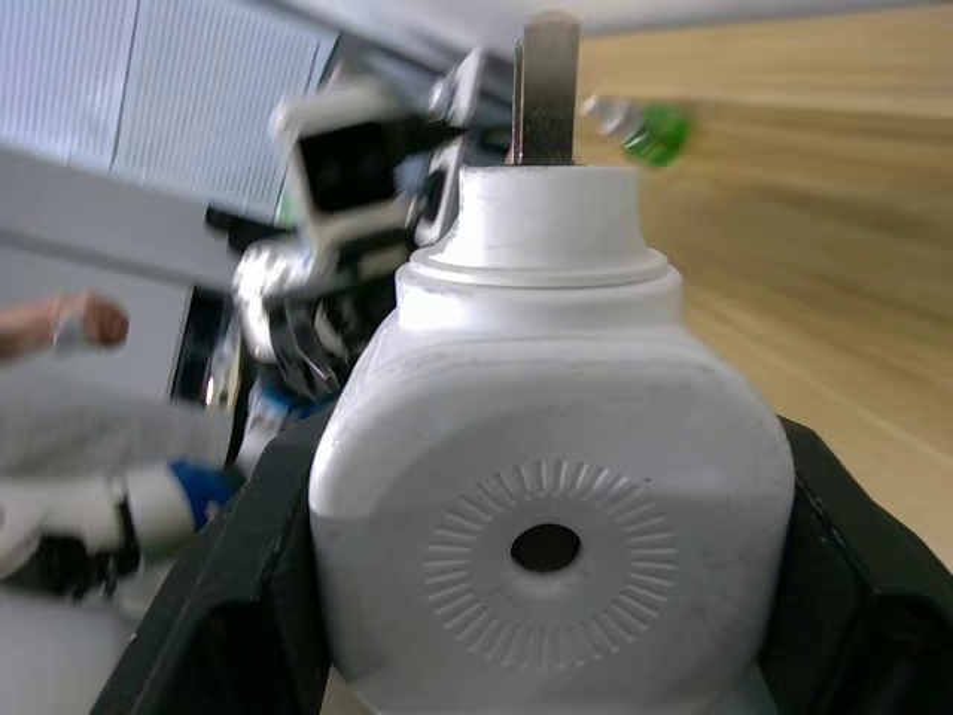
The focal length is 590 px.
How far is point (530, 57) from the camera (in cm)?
7.0
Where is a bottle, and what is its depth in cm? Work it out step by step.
Pixel: (551, 492)
Edge pixels: (322, 440), (785, 440)
Size in pixels = 785 − 322 = 463 px
Real size ≈ 5.3 cm
Depth = focal length × real size ÷ size in pixels = 590 × 5.3 ÷ 463 = 6.8 cm
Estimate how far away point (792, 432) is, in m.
0.08
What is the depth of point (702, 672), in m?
0.07
